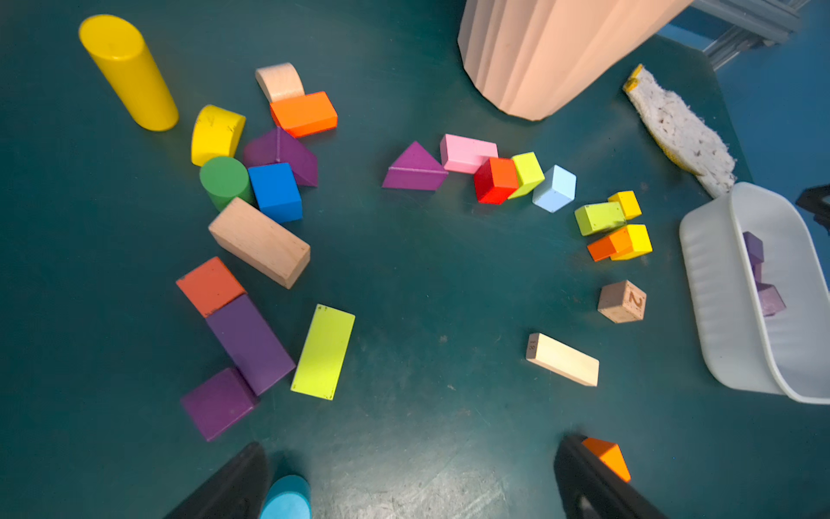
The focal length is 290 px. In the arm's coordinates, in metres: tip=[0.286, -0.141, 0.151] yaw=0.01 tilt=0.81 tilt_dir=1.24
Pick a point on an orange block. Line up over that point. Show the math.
Orange block: pixel (304, 116)
Where the gripper would land: (348, 404)
Error right in the picture ≈ -0.053 m
Error up in the picture ≈ 0.217 m
Picture right, in the arm's axes = (cos(yaw), sin(yaw)) = (cos(0.01), sin(0.01)) = (1.000, 0.010)
Picture up, in the arm's axes = (-sin(yaw), cos(yaw)) = (-0.010, 1.000)
Move = error right × picture right + error up × picture up = -0.053 × (1.000, 0.010) + 0.217 × (-0.010, 1.000) = (-0.055, 0.216) m
New position = tip + move = (0.286, -0.141) + (-0.055, 0.216) = (0.231, 0.075) m
Distance to move = √((-0.055)² + 0.216²) = 0.223 m
Lined up before the move (within 0.02 m)? 0.223 ≥ 0.02, so no
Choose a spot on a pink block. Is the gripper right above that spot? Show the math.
Pink block: pixel (465, 152)
Where the gripper would land: (348, 404)
Error right in the picture ≈ 0.099 m
Error up in the picture ≈ 0.218 m
Picture right, in the arm's axes = (cos(yaw), sin(yaw)) = (cos(0.01), sin(0.01)) = (1.000, 0.010)
Picture up, in the arm's axes = (-sin(yaw), cos(yaw)) = (-0.010, 1.000)
Move = error right × picture right + error up × picture up = 0.099 × (1.000, 0.010) + 0.218 × (-0.010, 1.000) = (0.097, 0.219) m
New position = tip + move = (0.286, -0.141) + (0.097, 0.219) = (0.383, 0.078) m
Distance to move = √(0.097² + 0.219²) = 0.240 m
Lined up (within 0.02 m)? 0.240 ≥ 0.02, so no
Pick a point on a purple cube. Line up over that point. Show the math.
Purple cube: pixel (217, 404)
Where the gripper would land: (348, 404)
Error right in the picture ≈ -0.081 m
Error up in the picture ≈ 0.005 m
Picture right, in the arm's axes = (cos(yaw), sin(yaw)) = (cos(0.01), sin(0.01)) = (1.000, 0.010)
Picture up, in the arm's axes = (-sin(yaw), cos(yaw)) = (-0.010, 1.000)
Move = error right × picture right + error up × picture up = -0.081 × (1.000, 0.010) + 0.005 × (-0.010, 1.000) = (-0.081, 0.004) m
New position = tip + move = (0.286, -0.141) + (-0.081, 0.004) = (0.205, -0.137) m
Distance to move = √((-0.081)² + 0.004²) = 0.081 m
Lined up before the move (within 0.02 m)? 0.081 ≥ 0.02, so no
